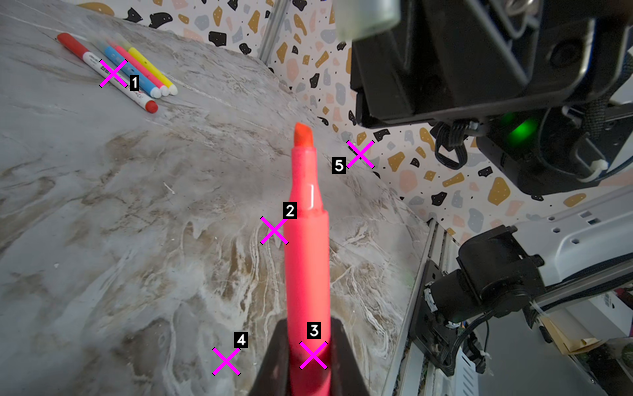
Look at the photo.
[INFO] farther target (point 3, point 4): point 4
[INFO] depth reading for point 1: 29.9 cm
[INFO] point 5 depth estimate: 69.5 cm
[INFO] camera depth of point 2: 29.5 cm
